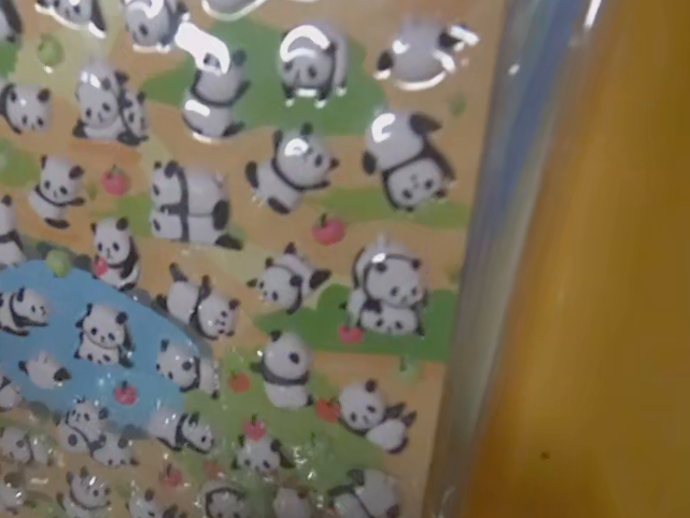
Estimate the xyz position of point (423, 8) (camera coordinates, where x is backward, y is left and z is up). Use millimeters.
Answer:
(-103, -9, 31)

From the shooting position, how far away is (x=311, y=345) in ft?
0.409

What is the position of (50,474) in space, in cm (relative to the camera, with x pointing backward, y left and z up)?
(-14.9, 6.6, -4.5)

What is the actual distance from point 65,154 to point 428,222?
0.062 meters

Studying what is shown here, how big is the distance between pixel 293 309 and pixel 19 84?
59 mm

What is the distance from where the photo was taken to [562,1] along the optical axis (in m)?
0.106

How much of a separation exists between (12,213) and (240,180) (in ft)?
0.153

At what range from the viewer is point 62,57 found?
114 mm

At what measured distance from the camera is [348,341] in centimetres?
12.3

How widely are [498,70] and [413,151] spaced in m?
0.015

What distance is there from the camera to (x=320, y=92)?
110 millimetres

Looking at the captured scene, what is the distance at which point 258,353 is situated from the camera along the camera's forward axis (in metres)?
0.127

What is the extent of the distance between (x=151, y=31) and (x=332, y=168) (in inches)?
1.35

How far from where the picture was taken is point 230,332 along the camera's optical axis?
12.7 centimetres

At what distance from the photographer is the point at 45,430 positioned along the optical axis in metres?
0.145

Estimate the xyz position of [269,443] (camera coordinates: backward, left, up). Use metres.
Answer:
(-0.134, 0.015, -0.032)

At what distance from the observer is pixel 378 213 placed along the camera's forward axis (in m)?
0.115

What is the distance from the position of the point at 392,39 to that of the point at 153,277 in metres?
0.055
